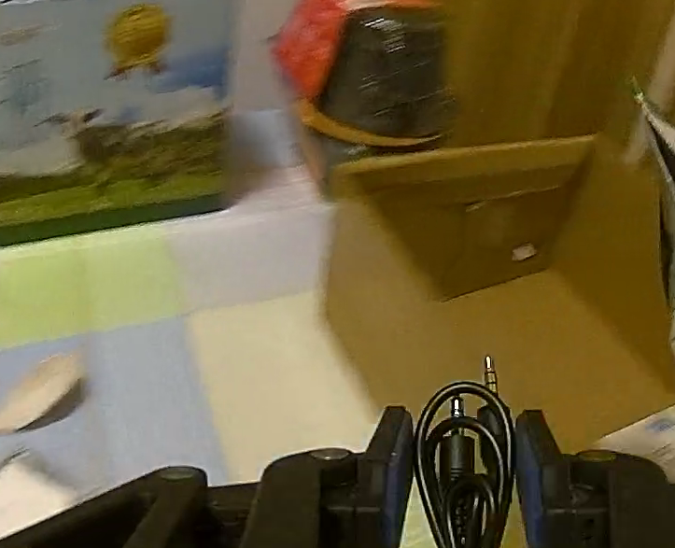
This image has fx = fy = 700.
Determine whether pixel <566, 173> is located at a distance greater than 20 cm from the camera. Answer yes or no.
Yes
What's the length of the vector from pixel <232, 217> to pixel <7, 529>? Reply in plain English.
~33.2 cm
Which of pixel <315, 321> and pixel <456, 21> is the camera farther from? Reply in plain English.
The more distant is pixel <456, 21>.
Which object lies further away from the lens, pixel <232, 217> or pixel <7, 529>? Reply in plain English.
That would be pixel <232, 217>.
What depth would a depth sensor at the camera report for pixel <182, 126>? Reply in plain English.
The camera is 51.5 cm from pixel <182, 126>.
